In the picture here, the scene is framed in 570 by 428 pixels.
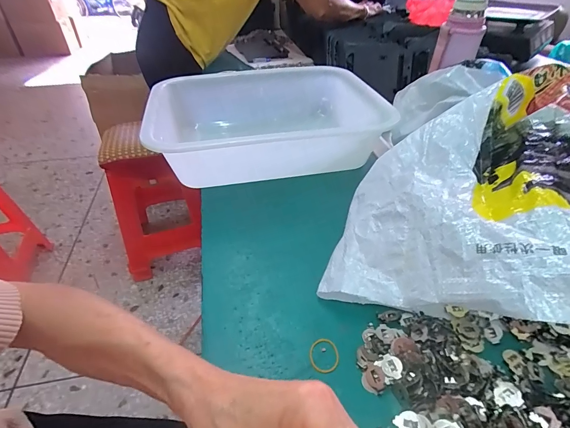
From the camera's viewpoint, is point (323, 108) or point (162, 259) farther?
point (162, 259)

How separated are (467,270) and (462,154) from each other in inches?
5.99

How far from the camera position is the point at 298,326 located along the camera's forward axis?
1.050ft

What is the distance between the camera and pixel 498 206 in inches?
11.70

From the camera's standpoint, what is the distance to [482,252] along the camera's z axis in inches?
10.09

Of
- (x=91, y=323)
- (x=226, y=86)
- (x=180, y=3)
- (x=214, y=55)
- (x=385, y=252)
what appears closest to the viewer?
(x=91, y=323)

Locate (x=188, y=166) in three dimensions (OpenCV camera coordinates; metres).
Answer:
(-0.133, -0.065, 0.447)

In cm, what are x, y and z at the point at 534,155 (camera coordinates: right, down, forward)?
(23.8, -5.6, 30.9)

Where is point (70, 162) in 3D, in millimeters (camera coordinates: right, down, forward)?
(-1470, -352, 2223)

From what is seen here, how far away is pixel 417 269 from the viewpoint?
0.294 meters

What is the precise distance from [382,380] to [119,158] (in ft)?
3.554

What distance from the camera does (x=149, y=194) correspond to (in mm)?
1533

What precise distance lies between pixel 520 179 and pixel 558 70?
24.6 cm

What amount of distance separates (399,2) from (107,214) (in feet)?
7.168

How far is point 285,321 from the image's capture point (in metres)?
0.325

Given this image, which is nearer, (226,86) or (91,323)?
(91,323)

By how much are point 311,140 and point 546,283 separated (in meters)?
0.302

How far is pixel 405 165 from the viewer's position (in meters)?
0.377

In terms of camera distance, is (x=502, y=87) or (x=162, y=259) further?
(x=162, y=259)

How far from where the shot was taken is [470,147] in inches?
13.95

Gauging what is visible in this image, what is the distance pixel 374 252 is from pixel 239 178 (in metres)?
0.250

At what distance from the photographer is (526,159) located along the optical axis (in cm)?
30.8

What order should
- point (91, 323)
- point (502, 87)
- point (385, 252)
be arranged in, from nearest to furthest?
point (91, 323) < point (385, 252) < point (502, 87)
